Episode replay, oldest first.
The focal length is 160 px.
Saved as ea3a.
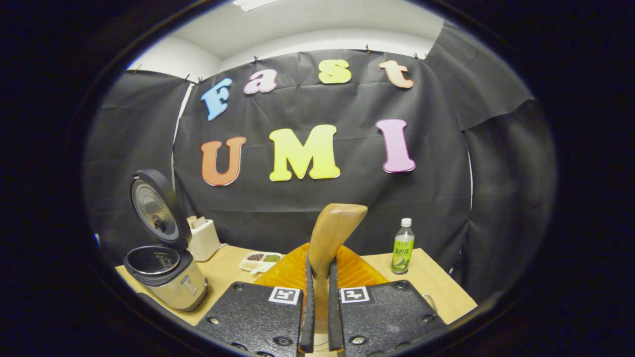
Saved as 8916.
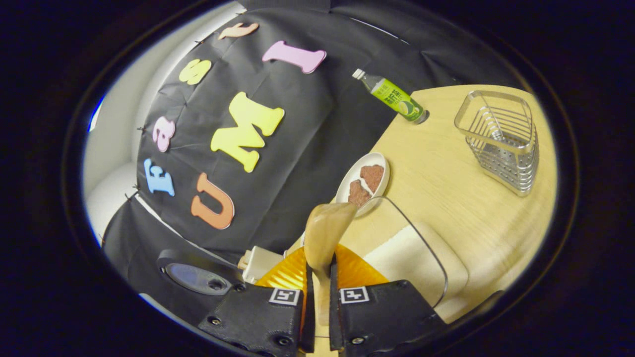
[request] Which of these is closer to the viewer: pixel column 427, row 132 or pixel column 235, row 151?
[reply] pixel column 427, row 132
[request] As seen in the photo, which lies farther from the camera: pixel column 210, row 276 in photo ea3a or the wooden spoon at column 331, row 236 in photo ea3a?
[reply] pixel column 210, row 276 in photo ea3a
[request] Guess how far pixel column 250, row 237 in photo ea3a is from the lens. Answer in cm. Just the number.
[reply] 73.2
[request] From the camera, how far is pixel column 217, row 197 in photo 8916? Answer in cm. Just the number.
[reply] 68.2
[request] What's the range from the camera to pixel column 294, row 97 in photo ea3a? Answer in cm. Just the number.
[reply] 72.8
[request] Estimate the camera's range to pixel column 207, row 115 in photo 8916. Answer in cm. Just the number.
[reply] 56.4
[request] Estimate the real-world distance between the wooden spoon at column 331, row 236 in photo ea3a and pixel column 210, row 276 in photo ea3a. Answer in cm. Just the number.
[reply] 56.7
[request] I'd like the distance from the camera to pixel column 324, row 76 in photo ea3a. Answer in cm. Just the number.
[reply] 69.9
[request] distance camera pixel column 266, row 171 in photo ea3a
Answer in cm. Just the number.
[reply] 74.9
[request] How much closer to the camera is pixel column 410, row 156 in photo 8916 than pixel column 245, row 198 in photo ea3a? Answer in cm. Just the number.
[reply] 39.6
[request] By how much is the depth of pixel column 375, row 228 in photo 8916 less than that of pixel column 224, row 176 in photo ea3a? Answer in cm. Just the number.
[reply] 42.3
